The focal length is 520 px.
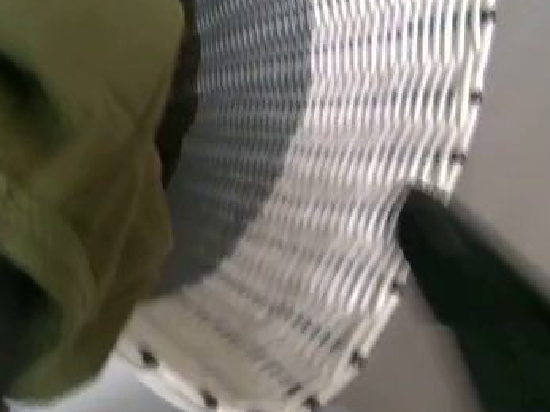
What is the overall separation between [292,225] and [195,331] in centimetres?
10.5

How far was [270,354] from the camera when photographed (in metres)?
0.297

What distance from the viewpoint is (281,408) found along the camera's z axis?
25.6 centimetres

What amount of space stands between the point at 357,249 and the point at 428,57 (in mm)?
123

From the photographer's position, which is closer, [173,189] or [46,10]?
[46,10]

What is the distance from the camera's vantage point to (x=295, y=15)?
413 mm

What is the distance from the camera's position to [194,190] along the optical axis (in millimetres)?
467

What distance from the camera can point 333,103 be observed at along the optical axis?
0.384 metres

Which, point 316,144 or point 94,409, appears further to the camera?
point 94,409

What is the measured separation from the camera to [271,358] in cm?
29.2

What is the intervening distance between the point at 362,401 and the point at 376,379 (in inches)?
1.66

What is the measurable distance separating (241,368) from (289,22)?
27.3 cm

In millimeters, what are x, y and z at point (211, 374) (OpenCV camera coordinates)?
(-32, 85, 256)

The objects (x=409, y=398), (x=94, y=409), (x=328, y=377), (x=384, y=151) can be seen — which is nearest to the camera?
(x=328, y=377)

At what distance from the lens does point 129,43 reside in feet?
0.406

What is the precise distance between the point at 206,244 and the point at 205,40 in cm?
21.6

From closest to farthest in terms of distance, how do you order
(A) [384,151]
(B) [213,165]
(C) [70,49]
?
(C) [70,49] → (A) [384,151] → (B) [213,165]

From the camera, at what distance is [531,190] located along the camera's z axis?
795mm

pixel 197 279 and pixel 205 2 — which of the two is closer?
pixel 197 279

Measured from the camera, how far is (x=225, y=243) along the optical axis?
0.397m

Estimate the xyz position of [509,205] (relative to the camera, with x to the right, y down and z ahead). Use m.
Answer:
(0.331, -0.001, 0.807)

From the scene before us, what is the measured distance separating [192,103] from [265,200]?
172 millimetres

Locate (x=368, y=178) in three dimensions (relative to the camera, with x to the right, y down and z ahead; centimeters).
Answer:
(5.7, -1.7, 34.2)
